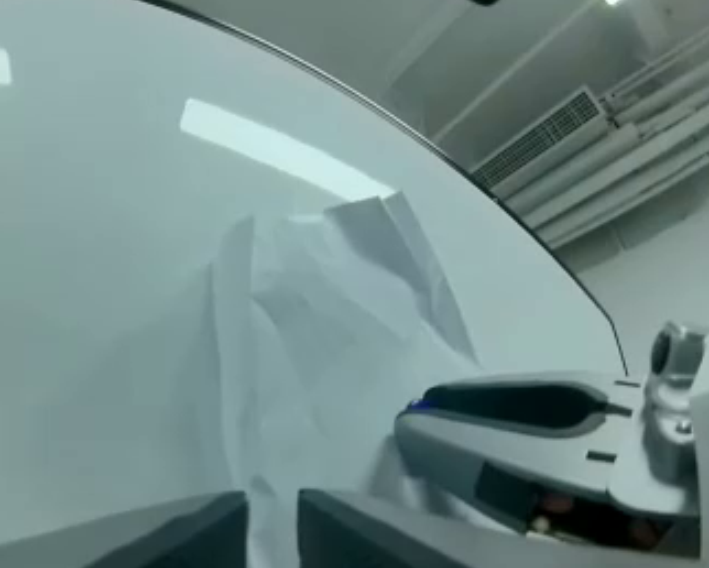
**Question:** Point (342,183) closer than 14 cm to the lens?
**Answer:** No

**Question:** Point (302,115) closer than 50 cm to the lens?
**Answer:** Yes

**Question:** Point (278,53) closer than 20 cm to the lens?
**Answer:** No

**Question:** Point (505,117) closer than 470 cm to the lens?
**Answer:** Yes

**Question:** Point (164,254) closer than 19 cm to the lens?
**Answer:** Yes

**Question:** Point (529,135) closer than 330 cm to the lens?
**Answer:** Yes

